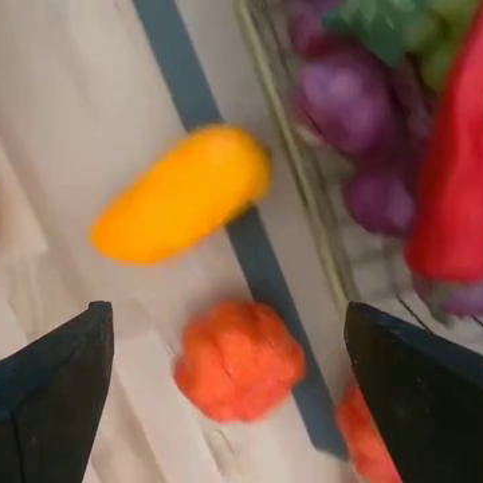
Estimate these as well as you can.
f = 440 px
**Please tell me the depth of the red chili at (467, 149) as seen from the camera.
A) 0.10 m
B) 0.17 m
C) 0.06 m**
B)

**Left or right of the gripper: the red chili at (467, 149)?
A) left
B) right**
B)

